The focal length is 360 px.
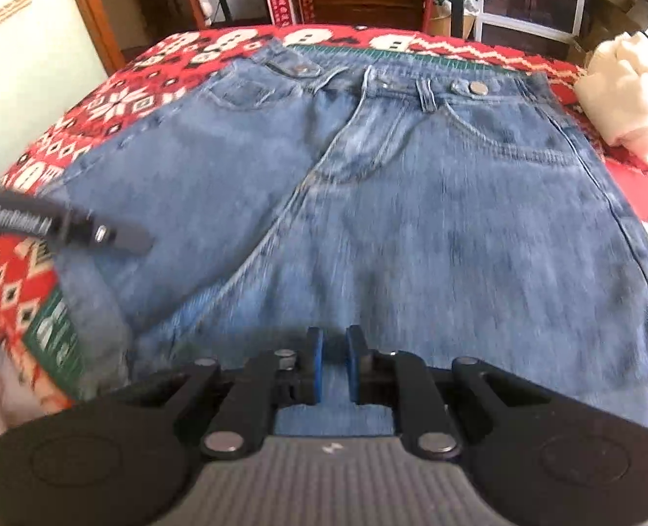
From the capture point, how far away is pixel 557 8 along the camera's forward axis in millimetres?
947

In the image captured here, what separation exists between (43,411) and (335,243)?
0.23 m

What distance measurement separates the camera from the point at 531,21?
1.05 m

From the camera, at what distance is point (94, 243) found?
179mm

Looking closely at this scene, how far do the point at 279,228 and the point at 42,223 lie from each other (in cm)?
13.6

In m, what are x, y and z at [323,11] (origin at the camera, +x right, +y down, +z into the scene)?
(-0.007, -1.081, 1.288)

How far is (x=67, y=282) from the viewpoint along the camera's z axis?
8.56 inches

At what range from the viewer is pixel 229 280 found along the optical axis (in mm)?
191

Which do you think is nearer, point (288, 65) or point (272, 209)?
point (272, 209)

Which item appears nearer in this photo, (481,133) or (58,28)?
(481,133)

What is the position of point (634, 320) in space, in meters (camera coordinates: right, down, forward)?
(0.174, 0.035, 0.146)

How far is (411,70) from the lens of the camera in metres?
0.32

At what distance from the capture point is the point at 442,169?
227mm

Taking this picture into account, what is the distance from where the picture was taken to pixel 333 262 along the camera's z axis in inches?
7.73

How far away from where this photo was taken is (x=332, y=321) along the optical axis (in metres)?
0.18

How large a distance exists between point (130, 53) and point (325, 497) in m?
3.09

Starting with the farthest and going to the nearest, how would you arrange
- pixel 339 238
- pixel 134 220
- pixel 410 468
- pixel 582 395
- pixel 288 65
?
pixel 288 65, pixel 134 220, pixel 339 238, pixel 582 395, pixel 410 468

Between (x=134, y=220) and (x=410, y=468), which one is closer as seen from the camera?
(x=410, y=468)

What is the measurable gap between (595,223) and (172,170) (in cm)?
31.8

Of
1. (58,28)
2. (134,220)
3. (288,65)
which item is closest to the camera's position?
(134,220)

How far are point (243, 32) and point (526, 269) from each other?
55.1 cm

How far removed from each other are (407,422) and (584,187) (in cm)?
23.5

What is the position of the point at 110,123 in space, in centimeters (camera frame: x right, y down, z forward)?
(-27.2, -17.3, 37.4)
